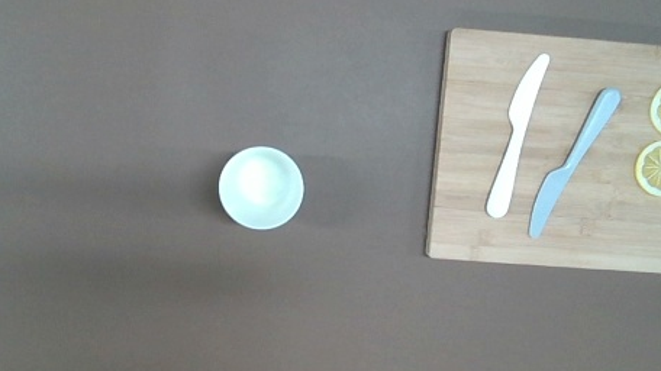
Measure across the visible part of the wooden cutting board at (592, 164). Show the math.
True size ≈ 23.5 cm
Opposite edges: (583, 268), (603, 42)
Size in pixels = √((603 - 583)² + (268 - 42)²) = 227 px
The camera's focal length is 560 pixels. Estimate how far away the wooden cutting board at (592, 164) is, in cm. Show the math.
Depth = focal length · true size / size in pixels = 560 · 23.5 / 227 = 58.0 cm
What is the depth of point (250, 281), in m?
0.604
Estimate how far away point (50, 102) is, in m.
0.577
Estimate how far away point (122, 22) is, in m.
0.569
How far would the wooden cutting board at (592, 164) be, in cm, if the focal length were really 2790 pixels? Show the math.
Depth = focal length · true size / size in pixels = 2790 · 23.5 / 227 = 288.8 cm
